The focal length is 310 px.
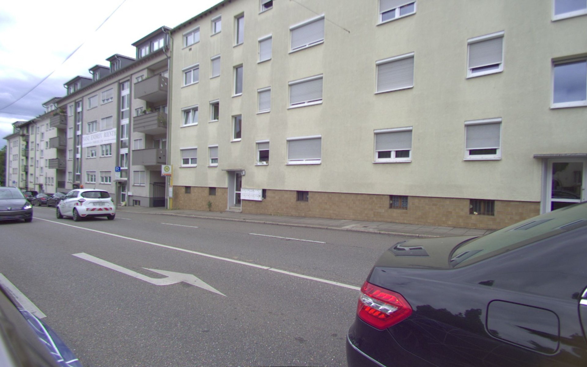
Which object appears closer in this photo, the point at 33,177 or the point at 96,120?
the point at 96,120

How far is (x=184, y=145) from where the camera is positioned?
22375 mm

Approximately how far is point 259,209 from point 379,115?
8.28 meters

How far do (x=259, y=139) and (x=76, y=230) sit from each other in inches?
383

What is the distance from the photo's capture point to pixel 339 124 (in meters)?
14.2

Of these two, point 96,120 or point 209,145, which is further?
point 96,120

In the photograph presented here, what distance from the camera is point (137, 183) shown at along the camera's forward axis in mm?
27358

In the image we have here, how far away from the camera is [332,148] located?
47.3 ft

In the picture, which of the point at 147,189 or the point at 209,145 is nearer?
the point at 209,145

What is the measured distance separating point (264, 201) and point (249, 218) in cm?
143

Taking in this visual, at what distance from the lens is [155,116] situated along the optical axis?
23.3 meters

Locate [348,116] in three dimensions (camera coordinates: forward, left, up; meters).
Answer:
(13.94, -2.73, 2.95)

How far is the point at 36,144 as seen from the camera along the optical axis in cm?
4961

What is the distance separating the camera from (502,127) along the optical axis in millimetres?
10348

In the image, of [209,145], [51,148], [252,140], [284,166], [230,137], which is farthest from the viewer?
[51,148]

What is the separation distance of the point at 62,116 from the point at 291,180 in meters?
38.5

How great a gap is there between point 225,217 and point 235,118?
6352mm

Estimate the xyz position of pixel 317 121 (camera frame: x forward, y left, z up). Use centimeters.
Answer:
(1499, -140, 292)

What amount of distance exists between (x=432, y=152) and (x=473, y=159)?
139 cm

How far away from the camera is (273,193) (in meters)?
16.8

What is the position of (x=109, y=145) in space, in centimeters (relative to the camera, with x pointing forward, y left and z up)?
(3147, 1850, 368)

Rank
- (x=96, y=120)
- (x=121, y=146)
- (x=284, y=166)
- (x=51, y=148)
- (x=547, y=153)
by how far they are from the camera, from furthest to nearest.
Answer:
(x=51, y=148), (x=96, y=120), (x=121, y=146), (x=284, y=166), (x=547, y=153)

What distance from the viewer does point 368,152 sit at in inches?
523
